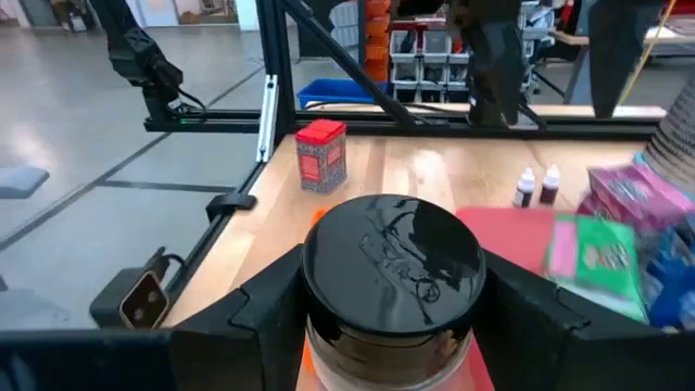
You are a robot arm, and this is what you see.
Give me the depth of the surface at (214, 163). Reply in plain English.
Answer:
The depth of the surface at (214, 163) is 2.43 m.
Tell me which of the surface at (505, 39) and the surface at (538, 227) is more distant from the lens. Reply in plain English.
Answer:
Of the surface at (505, 39) and the surface at (538, 227), the one farther from the camera is the surface at (538, 227).
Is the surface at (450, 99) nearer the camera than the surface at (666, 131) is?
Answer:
no
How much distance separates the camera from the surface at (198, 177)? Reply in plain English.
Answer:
The surface at (198, 177) has a depth from the camera of 2.27 m.
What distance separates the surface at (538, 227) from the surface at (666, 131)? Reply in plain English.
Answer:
The surface at (538, 227) and the surface at (666, 131) sit about 0.32 m from each other.
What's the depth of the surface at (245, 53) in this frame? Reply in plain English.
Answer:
The surface at (245, 53) appears at a camera distance of 4.39 m.
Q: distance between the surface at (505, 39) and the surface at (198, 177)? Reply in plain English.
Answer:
The distance of the surface at (505, 39) from the surface at (198, 177) is about 2.34 m.
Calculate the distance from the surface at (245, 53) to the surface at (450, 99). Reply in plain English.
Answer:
The segment joining the surface at (245, 53) and the surface at (450, 99) has a length of 3.23 m.
